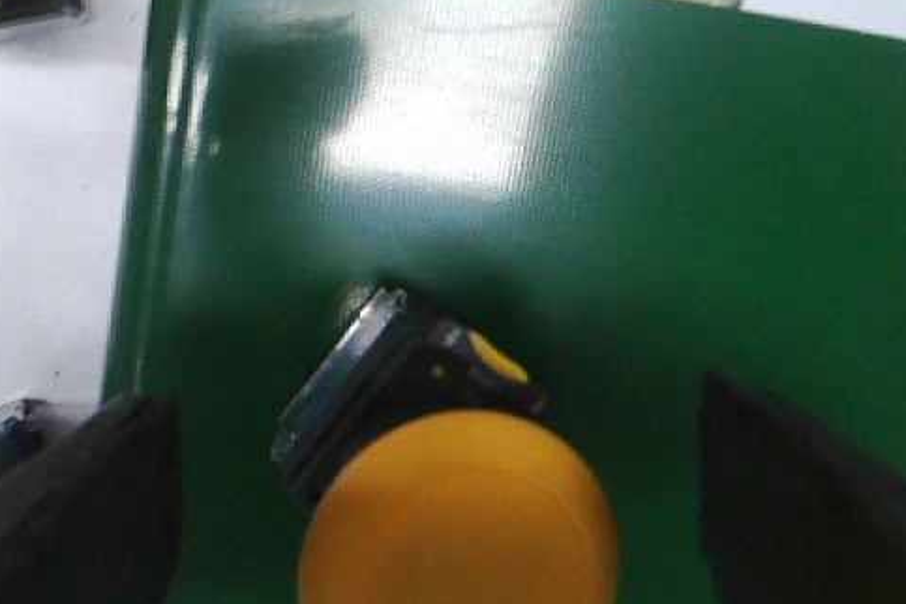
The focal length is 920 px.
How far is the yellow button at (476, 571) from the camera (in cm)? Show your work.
Physical span ≈ 4.1 cm
Edge pixels: (301, 571), (618, 571)
Span in the image = 618 − 301 = 317 px
Distance from the camera = focal length × physical span / span in the image = 920 × 4.1 / 317 = 11.9 cm
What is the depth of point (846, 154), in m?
0.189
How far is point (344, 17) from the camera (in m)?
0.168
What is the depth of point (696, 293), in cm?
18.8
